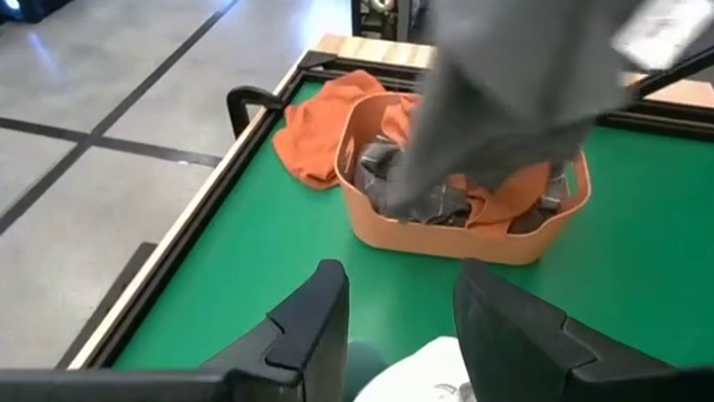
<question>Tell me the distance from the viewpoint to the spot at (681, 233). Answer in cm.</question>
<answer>58.5 centimeters</answer>
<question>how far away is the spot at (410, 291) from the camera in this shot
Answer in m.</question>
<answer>0.532 meters</answer>
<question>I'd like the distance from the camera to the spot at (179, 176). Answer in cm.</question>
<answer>191.7 centimeters</answer>
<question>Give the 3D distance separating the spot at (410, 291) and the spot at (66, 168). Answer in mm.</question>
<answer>1999 millimeters</answer>
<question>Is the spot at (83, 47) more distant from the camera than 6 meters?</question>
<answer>no</answer>
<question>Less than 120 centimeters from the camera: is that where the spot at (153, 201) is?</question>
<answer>no</answer>
